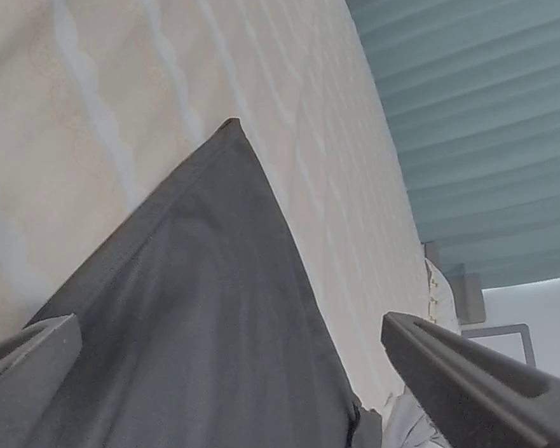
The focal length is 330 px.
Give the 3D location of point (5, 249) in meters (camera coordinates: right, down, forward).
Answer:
(-0.110, 0.015, 0.107)

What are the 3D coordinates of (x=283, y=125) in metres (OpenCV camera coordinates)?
(0.006, -0.106, 0.348)

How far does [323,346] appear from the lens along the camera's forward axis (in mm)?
358

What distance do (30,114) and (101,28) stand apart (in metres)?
0.073

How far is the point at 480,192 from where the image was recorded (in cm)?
151.9

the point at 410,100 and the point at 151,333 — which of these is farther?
the point at 410,100

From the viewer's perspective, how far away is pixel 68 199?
0.135 meters

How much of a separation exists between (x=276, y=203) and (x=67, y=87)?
7.82 inches

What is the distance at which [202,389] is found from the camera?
199mm

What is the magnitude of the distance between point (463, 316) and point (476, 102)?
104.4cm

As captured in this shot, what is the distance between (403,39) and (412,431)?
1.375 meters

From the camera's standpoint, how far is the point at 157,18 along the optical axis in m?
0.191

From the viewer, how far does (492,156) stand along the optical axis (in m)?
1.403

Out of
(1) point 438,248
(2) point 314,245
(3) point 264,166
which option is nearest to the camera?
(3) point 264,166

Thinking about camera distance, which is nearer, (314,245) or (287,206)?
(287,206)

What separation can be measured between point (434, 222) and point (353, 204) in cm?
133.9

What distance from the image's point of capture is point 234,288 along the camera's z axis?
236mm

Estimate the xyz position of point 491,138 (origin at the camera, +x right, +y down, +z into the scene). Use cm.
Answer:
(97.3, -34.9, 136.3)

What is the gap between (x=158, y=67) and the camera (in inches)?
7.51

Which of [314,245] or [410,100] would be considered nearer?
[314,245]

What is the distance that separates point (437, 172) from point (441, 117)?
0.888 ft

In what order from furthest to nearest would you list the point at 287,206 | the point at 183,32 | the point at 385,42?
the point at 385,42 > the point at 287,206 > the point at 183,32

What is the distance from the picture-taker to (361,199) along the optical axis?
60.1cm
